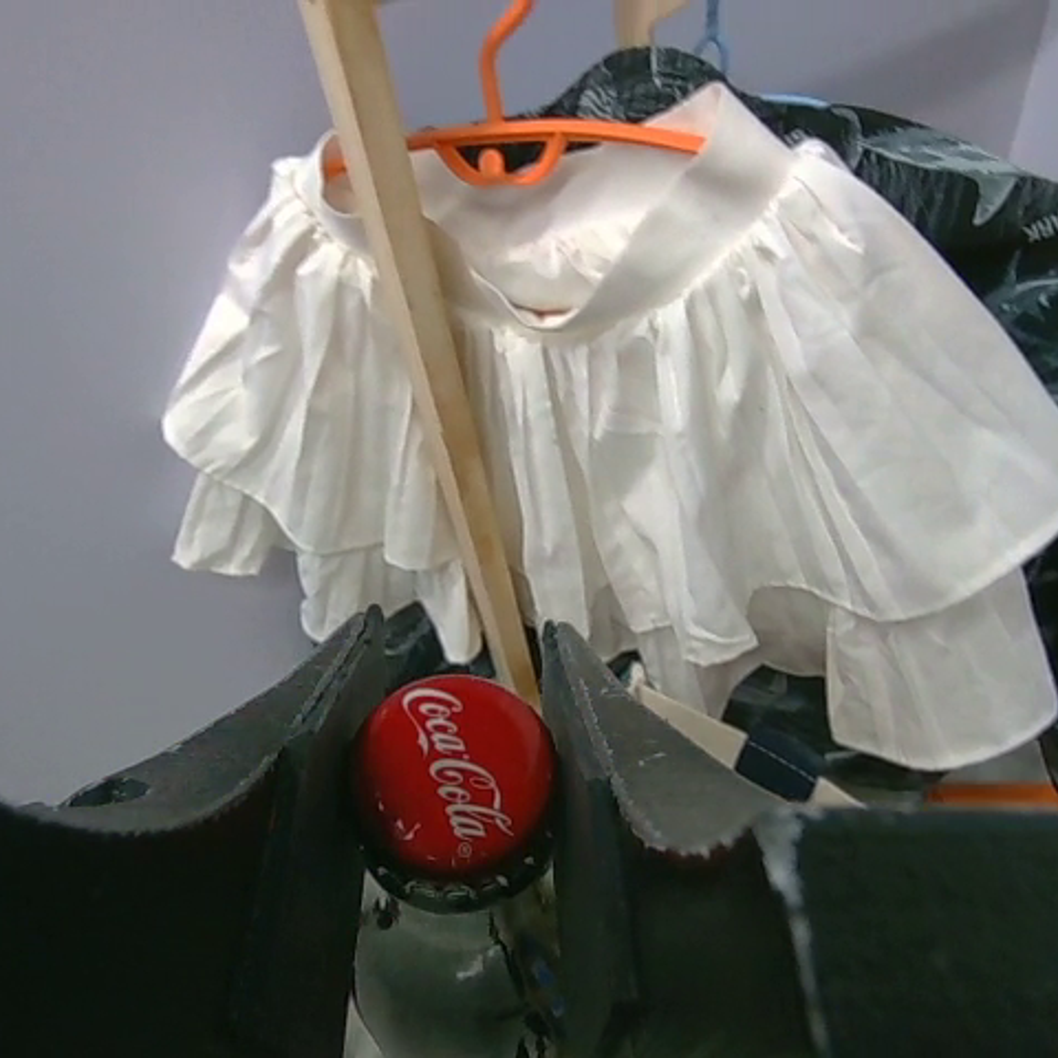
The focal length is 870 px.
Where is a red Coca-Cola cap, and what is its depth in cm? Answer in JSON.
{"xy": [452, 761], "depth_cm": 11.0}
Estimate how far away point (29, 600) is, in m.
0.562
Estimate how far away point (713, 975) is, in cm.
4.4
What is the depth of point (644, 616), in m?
0.485
